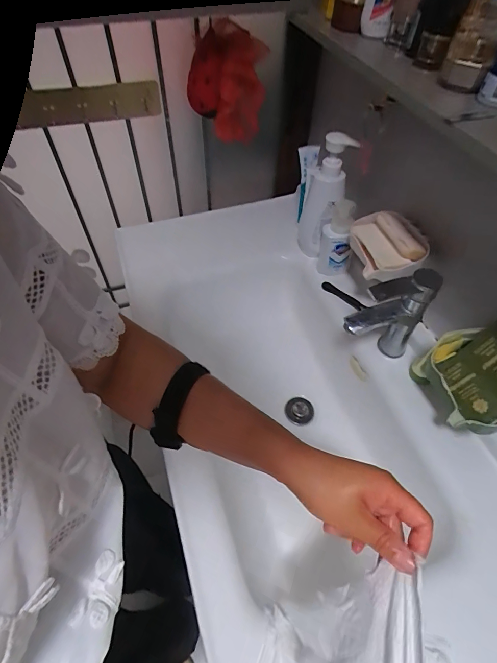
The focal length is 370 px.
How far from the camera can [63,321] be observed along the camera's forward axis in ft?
0.96

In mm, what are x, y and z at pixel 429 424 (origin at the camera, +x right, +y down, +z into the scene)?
(290, 149, 589)

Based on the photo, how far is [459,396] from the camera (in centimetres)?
51.5

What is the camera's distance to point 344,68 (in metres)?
0.51

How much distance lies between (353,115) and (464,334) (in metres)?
0.38

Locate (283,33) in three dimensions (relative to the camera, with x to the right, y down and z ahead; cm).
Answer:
(6.1, -52.0, 64.1)

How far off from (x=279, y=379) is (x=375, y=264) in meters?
0.33

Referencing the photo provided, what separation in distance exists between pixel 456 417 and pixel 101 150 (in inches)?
31.23

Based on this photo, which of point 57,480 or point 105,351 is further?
point 105,351

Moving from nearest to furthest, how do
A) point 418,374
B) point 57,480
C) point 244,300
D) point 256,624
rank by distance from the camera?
point 57,480 → point 256,624 → point 418,374 → point 244,300

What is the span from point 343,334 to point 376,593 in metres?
0.48

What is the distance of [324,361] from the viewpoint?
74.2 cm

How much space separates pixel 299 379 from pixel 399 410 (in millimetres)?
220

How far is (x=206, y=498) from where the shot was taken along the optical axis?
1.746 ft

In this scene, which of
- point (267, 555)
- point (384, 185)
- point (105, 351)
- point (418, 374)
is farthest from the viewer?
point (384, 185)

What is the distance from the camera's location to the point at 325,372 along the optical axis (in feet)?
2.42

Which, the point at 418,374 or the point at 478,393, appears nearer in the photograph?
the point at 478,393

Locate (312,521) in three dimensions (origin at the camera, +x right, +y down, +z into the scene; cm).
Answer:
(9.7, 29.0, 56.2)

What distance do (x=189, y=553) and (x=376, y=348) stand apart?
1.475ft

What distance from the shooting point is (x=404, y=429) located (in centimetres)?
61.3

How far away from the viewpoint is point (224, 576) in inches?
18.53

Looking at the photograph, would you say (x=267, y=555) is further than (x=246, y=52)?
No

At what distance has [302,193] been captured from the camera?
2.503 feet
